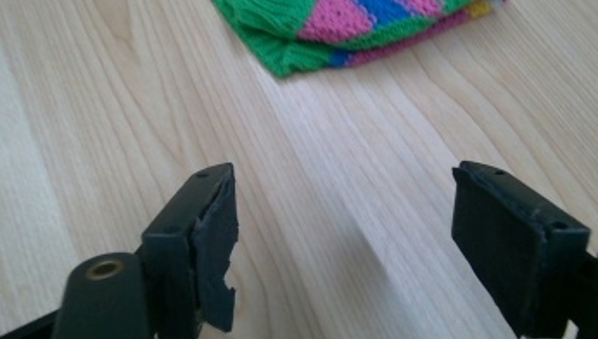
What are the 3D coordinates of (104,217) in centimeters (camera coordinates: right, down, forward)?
(-6.3, 1.5, 12.5)

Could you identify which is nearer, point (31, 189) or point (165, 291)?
point (165, 291)

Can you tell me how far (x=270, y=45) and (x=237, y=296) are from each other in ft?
0.31

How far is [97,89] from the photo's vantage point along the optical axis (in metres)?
0.14

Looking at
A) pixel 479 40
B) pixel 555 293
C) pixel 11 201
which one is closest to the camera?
pixel 555 293

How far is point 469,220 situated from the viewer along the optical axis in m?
0.09

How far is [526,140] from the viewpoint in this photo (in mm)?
157

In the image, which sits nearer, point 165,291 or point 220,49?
point 165,291

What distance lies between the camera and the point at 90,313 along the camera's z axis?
5.6 cm

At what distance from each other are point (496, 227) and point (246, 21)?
4.68 inches

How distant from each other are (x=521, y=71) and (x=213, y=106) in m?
0.14

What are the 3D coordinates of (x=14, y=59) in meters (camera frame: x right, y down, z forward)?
(-0.102, -0.039, 0.137)

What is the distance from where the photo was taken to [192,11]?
0.508ft

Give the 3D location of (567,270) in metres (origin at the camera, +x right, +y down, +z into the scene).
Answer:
(0.048, 0.018, 0.065)

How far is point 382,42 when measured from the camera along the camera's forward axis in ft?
0.50

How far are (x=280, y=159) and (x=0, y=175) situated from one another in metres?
0.09

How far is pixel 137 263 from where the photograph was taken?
6.6cm

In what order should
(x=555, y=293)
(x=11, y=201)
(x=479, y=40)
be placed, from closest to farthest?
(x=555, y=293) → (x=11, y=201) → (x=479, y=40)

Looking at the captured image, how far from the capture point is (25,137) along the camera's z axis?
0.425 ft

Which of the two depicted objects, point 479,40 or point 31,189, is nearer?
point 31,189

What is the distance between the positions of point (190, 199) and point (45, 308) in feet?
0.24

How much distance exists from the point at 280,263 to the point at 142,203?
1.99 inches

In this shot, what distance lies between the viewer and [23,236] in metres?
0.12
